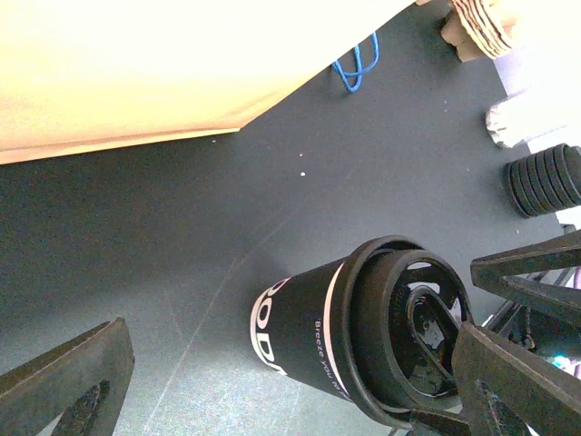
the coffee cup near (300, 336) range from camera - 0.178 m.
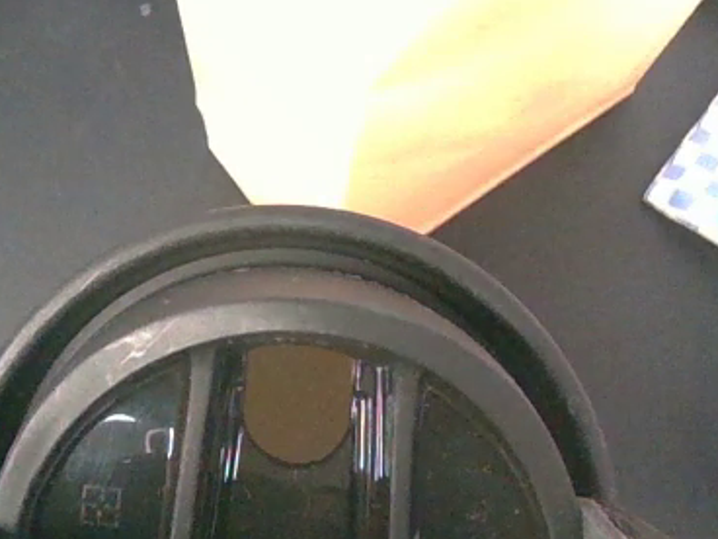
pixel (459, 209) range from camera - 0.410 m.
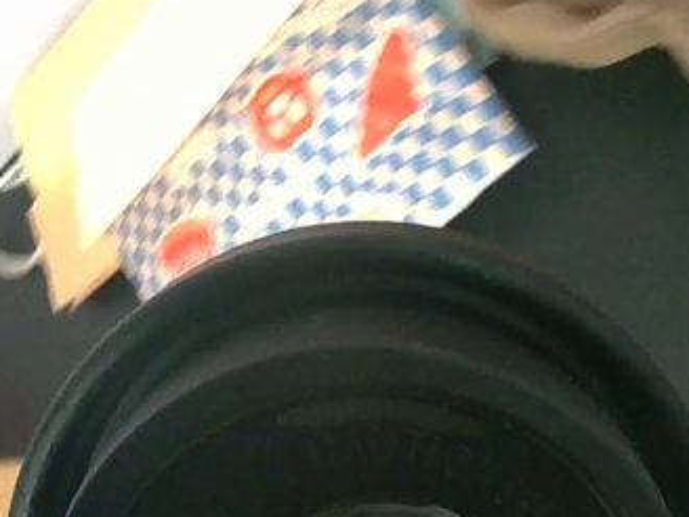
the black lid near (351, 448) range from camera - 0.088 m.
